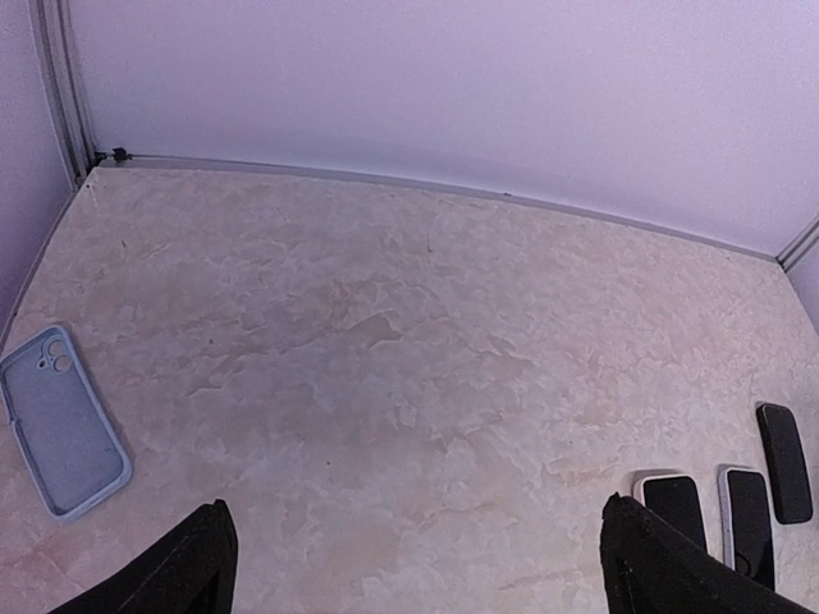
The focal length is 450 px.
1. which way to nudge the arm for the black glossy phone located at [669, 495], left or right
Right.
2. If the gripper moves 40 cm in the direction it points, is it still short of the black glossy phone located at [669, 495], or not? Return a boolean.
False
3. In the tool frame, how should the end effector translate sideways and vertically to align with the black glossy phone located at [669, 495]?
22.5 cm to the right / 20.3 cm down.
